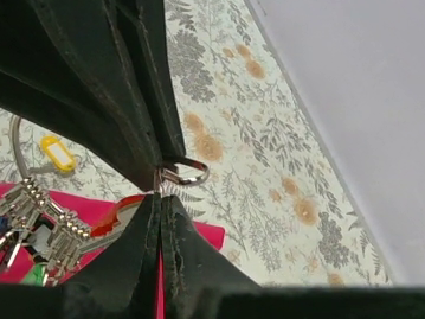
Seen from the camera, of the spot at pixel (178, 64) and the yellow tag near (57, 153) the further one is the spot at pixel (178, 64).
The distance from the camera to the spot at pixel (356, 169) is 31in.
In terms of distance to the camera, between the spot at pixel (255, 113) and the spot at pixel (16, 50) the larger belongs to the spot at pixel (255, 113).
